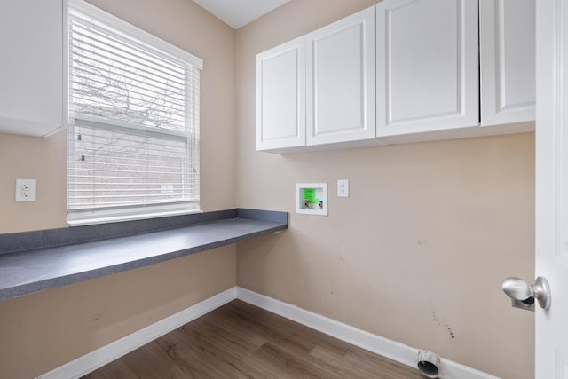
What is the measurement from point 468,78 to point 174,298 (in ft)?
7.74

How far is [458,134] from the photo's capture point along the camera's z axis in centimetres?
133

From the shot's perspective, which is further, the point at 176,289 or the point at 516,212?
the point at 176,289

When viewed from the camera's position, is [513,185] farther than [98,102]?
No

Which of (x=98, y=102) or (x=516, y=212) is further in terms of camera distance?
(x=98, y=102)

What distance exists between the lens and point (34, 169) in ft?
4.42

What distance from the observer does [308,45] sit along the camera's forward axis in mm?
1685

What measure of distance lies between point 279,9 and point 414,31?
136 centimetres

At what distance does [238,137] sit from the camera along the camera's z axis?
2.49 meters

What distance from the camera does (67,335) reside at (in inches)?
57.3

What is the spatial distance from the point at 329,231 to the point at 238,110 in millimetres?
1472

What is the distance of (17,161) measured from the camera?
129 cm

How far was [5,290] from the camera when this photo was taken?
880mm

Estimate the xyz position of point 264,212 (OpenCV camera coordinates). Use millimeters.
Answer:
(-175, 212, 2307)

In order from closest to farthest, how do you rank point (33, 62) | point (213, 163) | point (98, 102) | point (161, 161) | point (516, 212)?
point (33, 62) < point (516, 212) < point (98, 102) < point (161, 161) < point (213, 163)

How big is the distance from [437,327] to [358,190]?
3.15 feet

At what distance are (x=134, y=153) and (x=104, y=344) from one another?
126 centimetres

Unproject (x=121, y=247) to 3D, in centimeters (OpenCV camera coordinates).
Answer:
(-93, 33, 144)

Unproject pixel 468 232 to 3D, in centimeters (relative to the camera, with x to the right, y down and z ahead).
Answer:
(104, 25, 142)

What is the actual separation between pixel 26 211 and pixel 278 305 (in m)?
1.83

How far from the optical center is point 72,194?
1.49 m

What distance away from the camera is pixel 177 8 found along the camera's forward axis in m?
2.01

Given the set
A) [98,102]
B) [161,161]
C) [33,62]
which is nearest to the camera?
[33,62]
